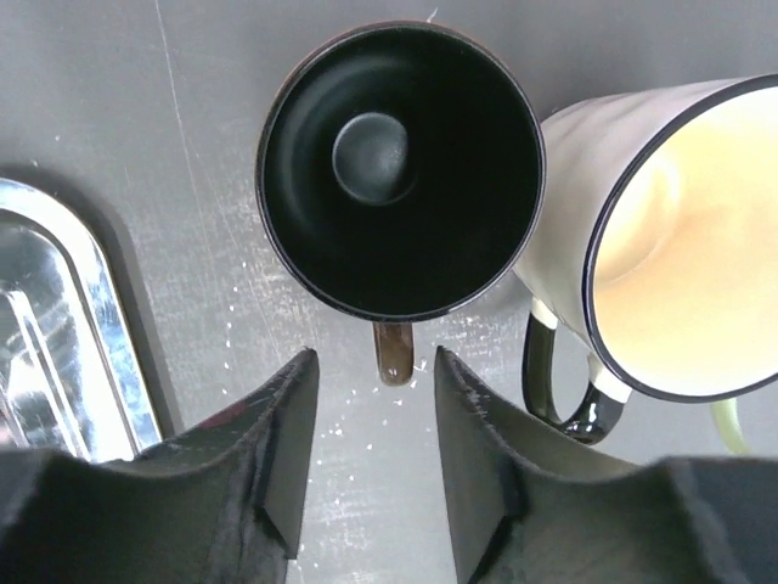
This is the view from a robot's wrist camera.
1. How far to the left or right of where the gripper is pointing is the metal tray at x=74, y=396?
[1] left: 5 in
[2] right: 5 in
[1]
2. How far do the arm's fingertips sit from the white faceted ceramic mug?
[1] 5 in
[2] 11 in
[1]
